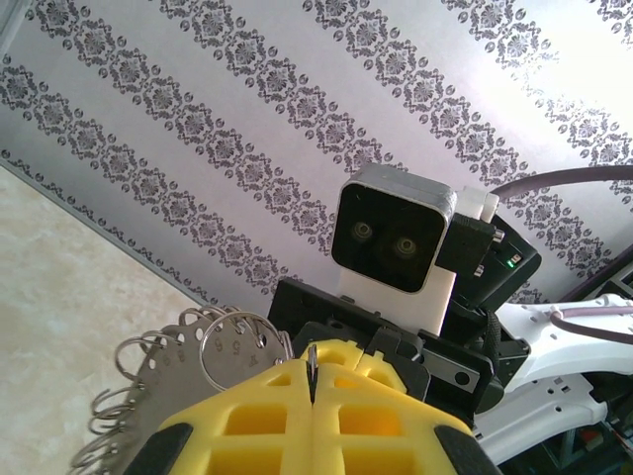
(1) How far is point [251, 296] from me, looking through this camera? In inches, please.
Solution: Looks like 28.3 in.
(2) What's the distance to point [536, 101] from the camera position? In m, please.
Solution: About 0.596 m.
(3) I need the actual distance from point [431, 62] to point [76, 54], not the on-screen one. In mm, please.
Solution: My estimate is 531 mm.
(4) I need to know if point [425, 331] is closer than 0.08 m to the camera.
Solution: No.
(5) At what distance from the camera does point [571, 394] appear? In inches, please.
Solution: Its depth is about 15.7 in.
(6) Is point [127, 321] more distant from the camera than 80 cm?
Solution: No.
